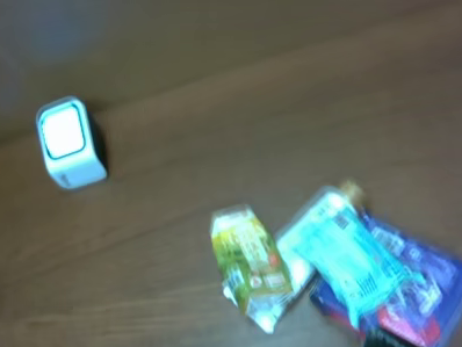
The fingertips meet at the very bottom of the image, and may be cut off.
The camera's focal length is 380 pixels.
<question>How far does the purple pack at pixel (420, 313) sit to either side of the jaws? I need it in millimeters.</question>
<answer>I need to move sideways to line up with the purple pack at pixel (420, 313), and the move is 244 mm right.</answer>
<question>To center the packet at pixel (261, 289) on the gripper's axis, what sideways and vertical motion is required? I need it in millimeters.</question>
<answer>The sideways and vertical offset from the gripper's axis to the packet at pixel (261, 289) is 94 mm right and 190 mm down.</answer>
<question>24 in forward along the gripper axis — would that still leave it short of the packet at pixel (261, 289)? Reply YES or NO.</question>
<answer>NO</answer>
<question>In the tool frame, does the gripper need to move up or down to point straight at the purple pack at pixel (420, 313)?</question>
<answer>In the gripper frame, pointing straight at the purple pack at pixel (420, 313) requires the gripper to move down.</answer>
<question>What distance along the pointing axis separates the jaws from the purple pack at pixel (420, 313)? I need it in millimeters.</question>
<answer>The approach depth from the fingertips to the purple pack at pixel (420, 313) is about 227 mm.</answer>
